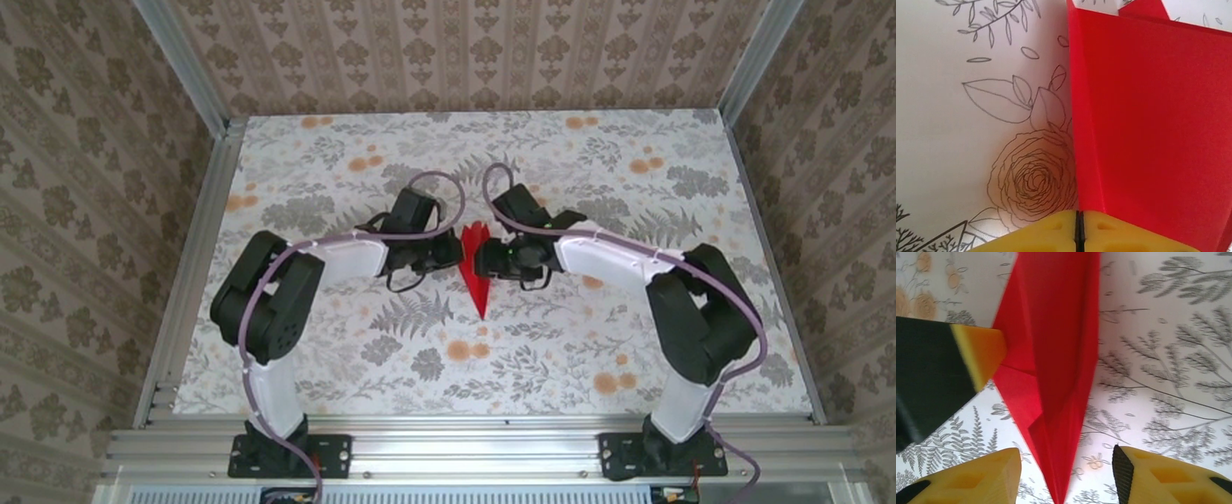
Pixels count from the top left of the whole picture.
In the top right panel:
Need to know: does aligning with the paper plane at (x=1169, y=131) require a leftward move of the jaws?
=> No.
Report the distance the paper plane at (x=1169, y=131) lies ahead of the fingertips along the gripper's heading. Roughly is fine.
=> About 0.04 m.
